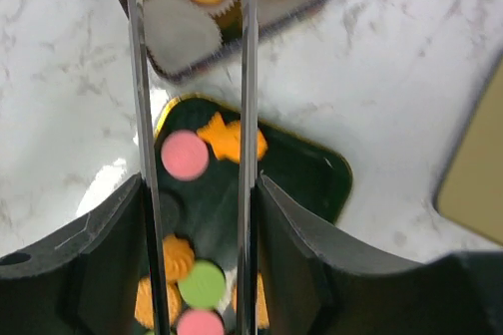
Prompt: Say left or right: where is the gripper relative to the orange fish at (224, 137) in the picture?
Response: left

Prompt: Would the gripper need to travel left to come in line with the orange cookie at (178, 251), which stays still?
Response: yes

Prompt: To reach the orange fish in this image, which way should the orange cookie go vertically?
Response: up

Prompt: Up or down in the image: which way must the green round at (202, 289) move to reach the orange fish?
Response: up

